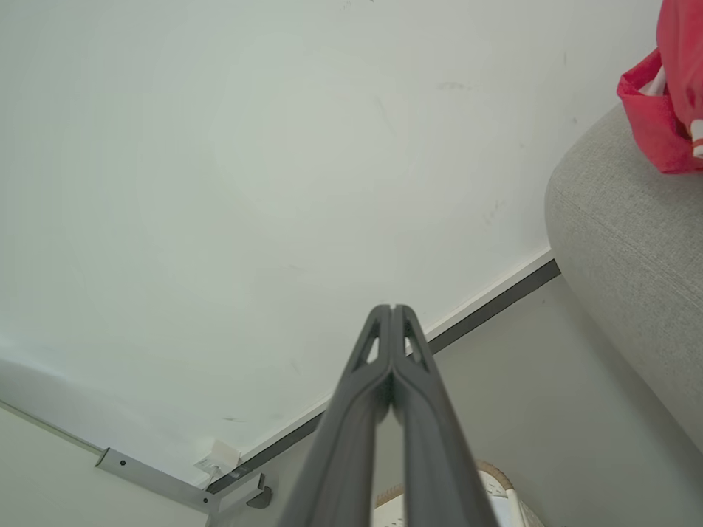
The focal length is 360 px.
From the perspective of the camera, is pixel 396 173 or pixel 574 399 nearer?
pixel 574 399

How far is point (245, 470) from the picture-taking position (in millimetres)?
1038

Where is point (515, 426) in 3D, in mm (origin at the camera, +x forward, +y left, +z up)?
(558, -275, -275)

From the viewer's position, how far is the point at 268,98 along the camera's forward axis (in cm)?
59.9

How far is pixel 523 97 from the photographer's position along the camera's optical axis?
1.854 feet

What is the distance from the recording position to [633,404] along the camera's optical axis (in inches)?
17.50

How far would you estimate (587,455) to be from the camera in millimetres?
445

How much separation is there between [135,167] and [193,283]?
0.234m

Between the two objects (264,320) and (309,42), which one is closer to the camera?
(309,42)

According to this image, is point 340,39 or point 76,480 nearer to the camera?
point 340,39

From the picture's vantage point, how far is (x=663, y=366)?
228mm

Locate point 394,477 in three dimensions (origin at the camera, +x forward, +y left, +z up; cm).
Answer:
(66.2, -8.1, -41.5)

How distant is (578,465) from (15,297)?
110.9 cm

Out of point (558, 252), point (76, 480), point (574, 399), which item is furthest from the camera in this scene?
point (76, 480)

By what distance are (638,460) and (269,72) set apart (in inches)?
29.63

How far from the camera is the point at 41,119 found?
63.4 cm

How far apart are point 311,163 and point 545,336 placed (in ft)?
1.738

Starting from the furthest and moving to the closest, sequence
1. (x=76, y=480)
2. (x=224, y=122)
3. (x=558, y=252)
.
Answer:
(x=76, y=480) > (x=224, y=122) > (x=558, y=252)

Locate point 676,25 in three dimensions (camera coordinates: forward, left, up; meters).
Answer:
(0.185, -0.183, 0.137)

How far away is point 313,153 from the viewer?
634mm

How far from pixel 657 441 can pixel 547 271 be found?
375 millimetres

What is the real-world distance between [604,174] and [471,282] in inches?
17.49

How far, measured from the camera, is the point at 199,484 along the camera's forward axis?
43.04 inches
